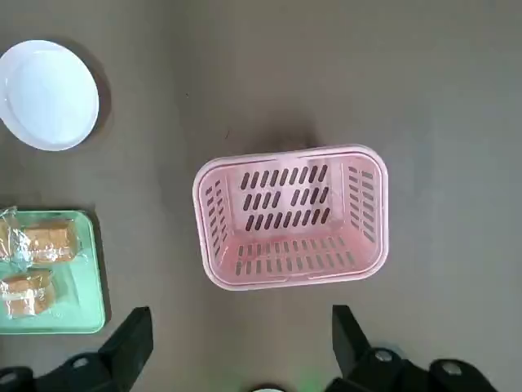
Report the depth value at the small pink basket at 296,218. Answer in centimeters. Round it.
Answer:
61
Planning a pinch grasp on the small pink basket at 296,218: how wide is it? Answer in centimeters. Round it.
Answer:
27
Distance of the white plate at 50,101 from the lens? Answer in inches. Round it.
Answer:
22
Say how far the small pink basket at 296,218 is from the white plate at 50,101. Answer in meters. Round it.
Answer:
0.50
